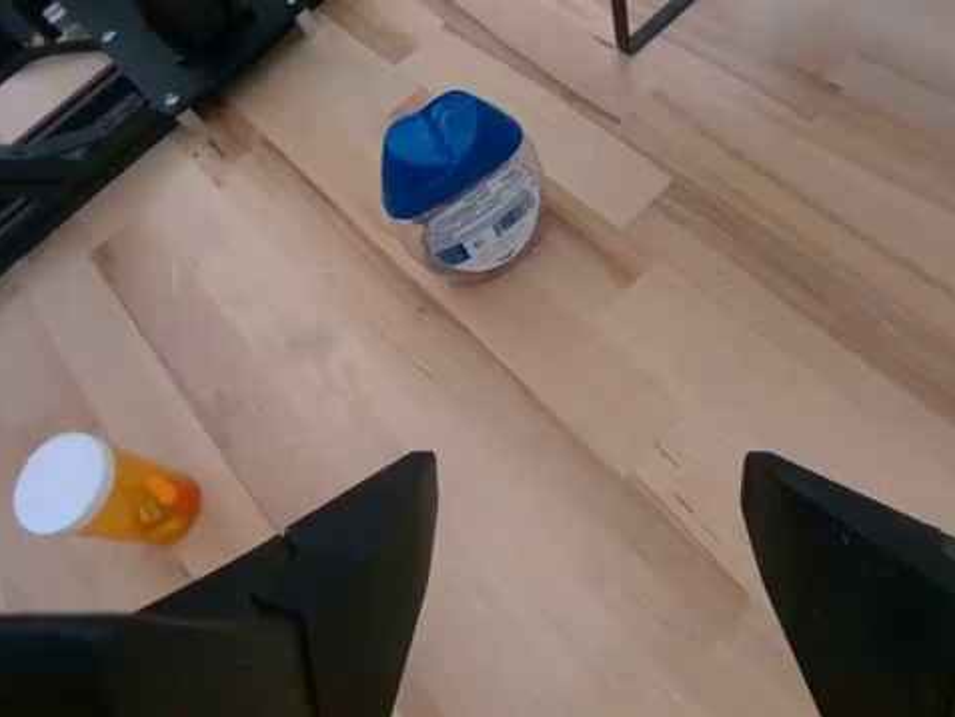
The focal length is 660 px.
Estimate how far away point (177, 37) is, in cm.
43.1
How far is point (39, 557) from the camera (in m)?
0.346
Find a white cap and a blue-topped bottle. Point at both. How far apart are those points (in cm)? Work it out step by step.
White cap: at (67, 477), depth ≈ 27.9 cm
Blue-topped bottle: at (463, 181), depth ≈ 27.9 cm
Gap across the image ≈ 21.3 cm
Depth gap = 27.9 - 27.9 = 0.0 cm
Distance = sqrt(gap across the image^2 + depth gap^2) = sqrt(21.3^2 + 0.0^2) = 21.3 cm
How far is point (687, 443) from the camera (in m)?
0.291
